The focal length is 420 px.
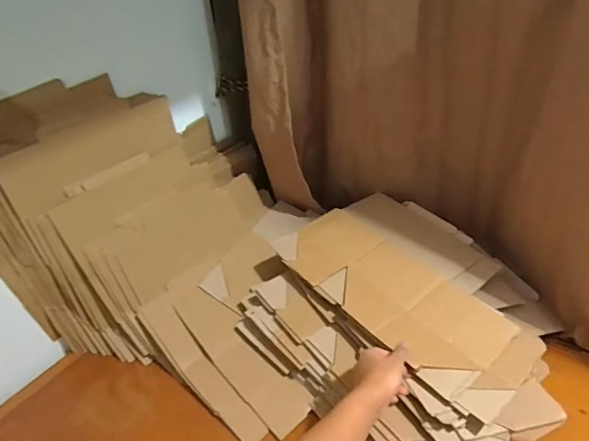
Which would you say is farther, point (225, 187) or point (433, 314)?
point (225, 187)

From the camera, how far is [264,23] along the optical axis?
2.246 ft

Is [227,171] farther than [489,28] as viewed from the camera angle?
Yes

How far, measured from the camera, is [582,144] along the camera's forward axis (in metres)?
0.555

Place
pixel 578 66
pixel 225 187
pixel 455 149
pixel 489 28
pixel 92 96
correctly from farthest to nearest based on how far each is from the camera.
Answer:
pixel 225 187
pixel 455 149
pixel 92 96
pixel 489 28
pixel 578 66

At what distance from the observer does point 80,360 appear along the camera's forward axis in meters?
0.784

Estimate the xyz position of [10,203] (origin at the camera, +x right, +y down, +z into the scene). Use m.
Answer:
(-0.430, -0.026, 0.635)

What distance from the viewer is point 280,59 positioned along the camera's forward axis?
2.354ft

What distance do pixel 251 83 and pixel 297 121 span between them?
0.116 metres

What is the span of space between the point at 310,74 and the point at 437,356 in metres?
0.549

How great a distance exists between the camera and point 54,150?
0.674m

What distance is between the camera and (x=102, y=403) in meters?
0.700

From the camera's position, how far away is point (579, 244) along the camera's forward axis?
2.036 feet

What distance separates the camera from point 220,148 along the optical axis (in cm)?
96.1

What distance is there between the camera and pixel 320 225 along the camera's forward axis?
32.98 inches

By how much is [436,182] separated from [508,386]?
43.0cm

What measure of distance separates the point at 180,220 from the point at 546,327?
27.93 inches

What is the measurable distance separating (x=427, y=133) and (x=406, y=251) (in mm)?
238

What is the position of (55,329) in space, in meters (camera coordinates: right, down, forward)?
(-0.450, 0.205, 0.789)

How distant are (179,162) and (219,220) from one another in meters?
0.144

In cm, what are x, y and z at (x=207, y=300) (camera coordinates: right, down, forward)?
(-16.7, 15.3, 79.9)

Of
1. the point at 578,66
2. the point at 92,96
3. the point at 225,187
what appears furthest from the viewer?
the point at 225,187

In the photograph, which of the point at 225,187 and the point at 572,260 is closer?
the point at 572,260
